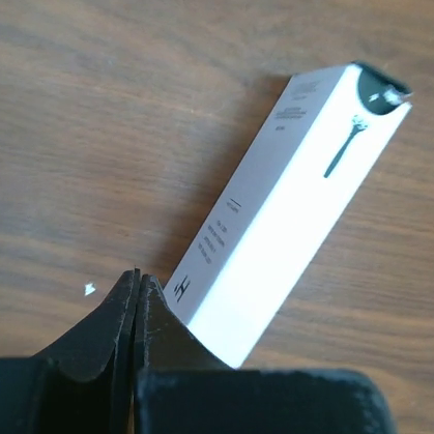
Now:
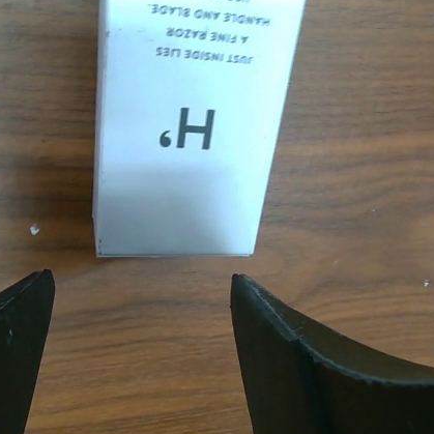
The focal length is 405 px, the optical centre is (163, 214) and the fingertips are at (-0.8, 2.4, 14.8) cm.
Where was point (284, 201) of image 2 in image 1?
[382, 352]
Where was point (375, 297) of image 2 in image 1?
out of view
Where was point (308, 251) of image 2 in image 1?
[394, 390]
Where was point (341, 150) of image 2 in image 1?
[425, 325]
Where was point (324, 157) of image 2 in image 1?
[412, 327]
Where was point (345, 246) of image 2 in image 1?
[421, 392]
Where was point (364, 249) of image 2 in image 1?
out of view
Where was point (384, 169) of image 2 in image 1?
out of view
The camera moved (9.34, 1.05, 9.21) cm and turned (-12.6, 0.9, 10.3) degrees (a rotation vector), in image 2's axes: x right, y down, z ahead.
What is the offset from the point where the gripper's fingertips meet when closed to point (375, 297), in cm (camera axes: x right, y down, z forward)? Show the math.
Same point in image 1: out of view, so can't triangulate
Depth by eye: about 21.3 cm
Right of the camera: about 11.3 cm
Down from the camera: about 4.4 cm
From the fingertips = (right, down, depth) - fingertips = (11.3, 4.4, 21.3) - (-0.8, 2.4, 14.8) = (12.1, 2.0, 6.5) cm
Would closing now pinch that exact spot? no
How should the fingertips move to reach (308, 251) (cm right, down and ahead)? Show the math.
Same point in image 1: (394, 390)
Lens distortion: small
Corrected for the turn = (394, 390) rotated by (12.6, -0.9, -10.3) degrees = (391, 252)
Parallax in x = 391 - 308 = 83 px
Pixels from centre = 391 - 163 = 228 px
Depth = (focal length * move right - pixels from centre * move ahead) / parallax = (405 * 9.34 - 228 * 9.21) / 83 = (3782.7 - 2099.88) / 83 = 1682.82 / 83 = 20.3 cm
Right of the camera = (x - centre x) * depth / focal length = (308 - 163) * 20.3 / 405 = 7.3 cm
Down from the camera = (y - centre y) * depth / focal length = (251 - 214) * 20.3 / 405 = 1.9 cm
From the fingertips = (right, down, depth) - fingertips = (7.3, 1.9, 20.3) - (-0.8, 2.4, 14.8) = (8.1, -0.5, 5.5) cm
Would closing now pinch that exact spot? no
